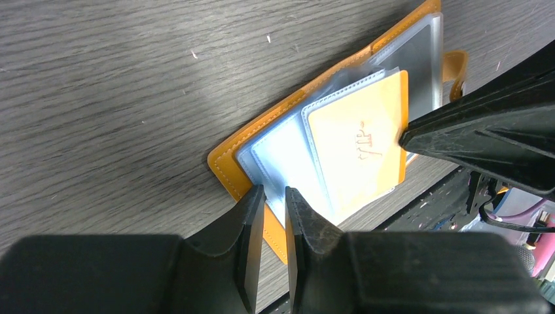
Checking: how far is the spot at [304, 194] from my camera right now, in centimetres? Roughly 16.1 centimetres
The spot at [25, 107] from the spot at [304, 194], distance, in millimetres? Roughly 125 millimetres
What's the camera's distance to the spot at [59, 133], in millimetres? Roughly 96 millimetres
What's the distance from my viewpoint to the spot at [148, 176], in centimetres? Roughly 11.8 centimetres
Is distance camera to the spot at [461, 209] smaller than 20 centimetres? No
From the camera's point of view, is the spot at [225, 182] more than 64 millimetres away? Yes
